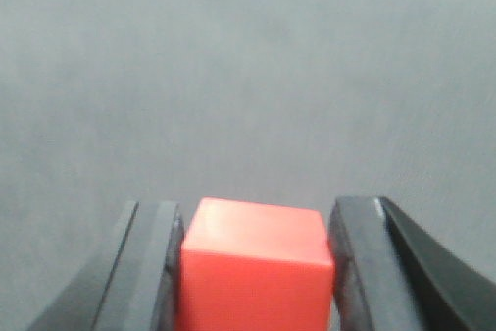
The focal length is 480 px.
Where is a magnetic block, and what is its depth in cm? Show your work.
Location: (256, 274)
Endpoints: (181, 273), (332, 286)
Size in pixels = sqrt((332 - 181)^2 + (286 - 273)^2) = 152 px
Real size ≈ 3.1 cm
Depth = focal length * real size / size in pixels = 480 * 3.1 / 152 = 9.8 cm
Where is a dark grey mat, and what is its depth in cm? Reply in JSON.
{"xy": [261, 57], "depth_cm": 56.6}
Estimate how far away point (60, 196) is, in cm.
40.8
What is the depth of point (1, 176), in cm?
42.4
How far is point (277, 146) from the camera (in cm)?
45.3
